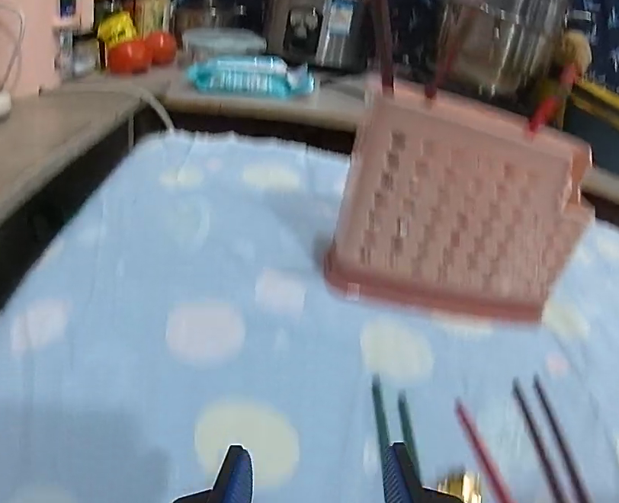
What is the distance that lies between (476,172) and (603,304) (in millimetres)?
241

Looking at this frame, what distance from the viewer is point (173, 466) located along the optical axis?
0.202 m

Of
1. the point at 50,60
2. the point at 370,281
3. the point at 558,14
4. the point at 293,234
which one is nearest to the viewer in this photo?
the point at 370,281

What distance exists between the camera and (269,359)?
0.891 feet

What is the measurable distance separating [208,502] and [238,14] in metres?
1.169

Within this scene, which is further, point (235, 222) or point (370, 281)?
point (235, 222)

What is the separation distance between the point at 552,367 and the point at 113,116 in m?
0.514

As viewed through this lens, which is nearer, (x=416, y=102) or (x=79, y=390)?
(x=79, y=390)

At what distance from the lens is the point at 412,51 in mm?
1194

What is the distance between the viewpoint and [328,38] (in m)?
0.896

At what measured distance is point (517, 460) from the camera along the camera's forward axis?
23.3cm

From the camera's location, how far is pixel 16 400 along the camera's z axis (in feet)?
0.700

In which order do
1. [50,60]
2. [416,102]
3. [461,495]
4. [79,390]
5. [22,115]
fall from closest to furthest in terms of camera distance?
1. [461,495]
2. [79,390]
3. [416,102]
4. [22,115]
5. [50,60]

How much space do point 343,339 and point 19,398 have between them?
0.202 m

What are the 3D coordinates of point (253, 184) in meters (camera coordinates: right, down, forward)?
(-0.055, -0.067, 0.459)

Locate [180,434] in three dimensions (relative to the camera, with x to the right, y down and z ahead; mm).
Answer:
(-66, 91, 218)

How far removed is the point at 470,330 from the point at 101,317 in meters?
0.257

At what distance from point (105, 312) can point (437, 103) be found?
268 millimetres

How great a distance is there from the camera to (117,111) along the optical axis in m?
0.513

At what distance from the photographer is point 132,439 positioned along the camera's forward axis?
0.210 meters

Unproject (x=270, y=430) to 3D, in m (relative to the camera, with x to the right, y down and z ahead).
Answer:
(-0.021, 0.092, 0.229)

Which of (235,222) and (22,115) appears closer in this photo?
(235,222)

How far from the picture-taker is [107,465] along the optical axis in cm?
19.5
